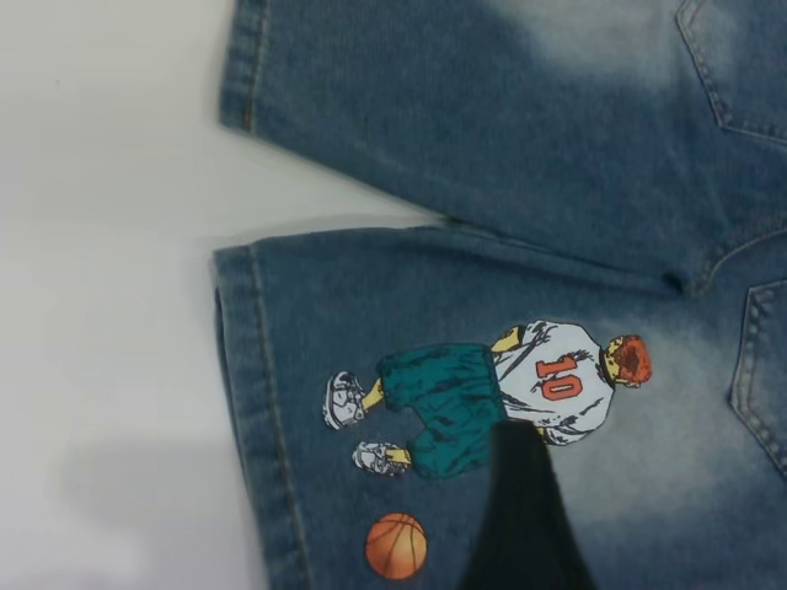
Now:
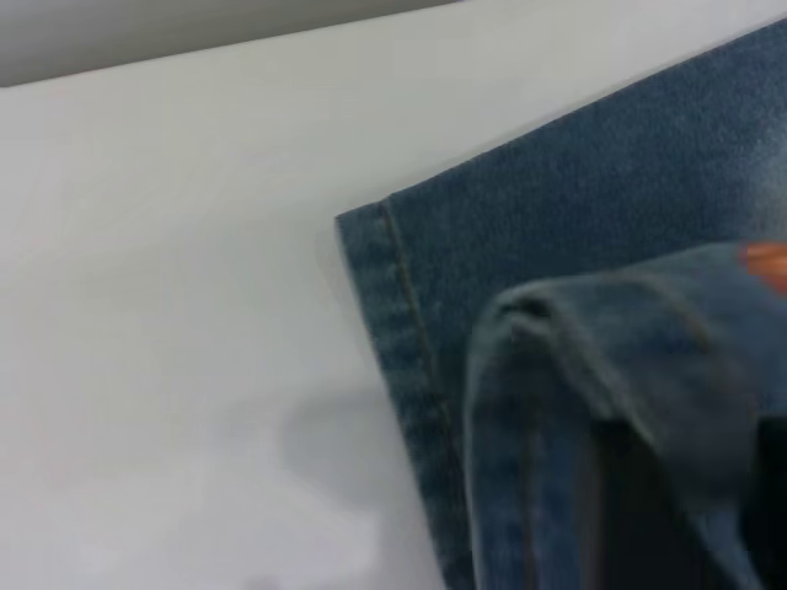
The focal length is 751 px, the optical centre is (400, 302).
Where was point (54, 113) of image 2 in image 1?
out of view
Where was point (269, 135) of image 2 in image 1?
out of view
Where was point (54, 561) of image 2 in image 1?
out of view
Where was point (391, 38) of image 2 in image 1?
out of view
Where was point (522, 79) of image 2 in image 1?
out of view
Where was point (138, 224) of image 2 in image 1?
out of view
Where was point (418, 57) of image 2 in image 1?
out of view
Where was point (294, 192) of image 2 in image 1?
out of view
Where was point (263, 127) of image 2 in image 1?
out of view
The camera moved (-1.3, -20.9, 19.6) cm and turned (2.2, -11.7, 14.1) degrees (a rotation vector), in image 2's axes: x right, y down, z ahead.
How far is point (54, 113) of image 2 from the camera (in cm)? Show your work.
In image 1: out of view, so can't triangulate
Estimated depth ≈ 26.5 cm
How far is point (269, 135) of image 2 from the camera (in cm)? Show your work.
In image 1: out of view, so can't triangulate
Estimated depth ≈ 25.8 cm
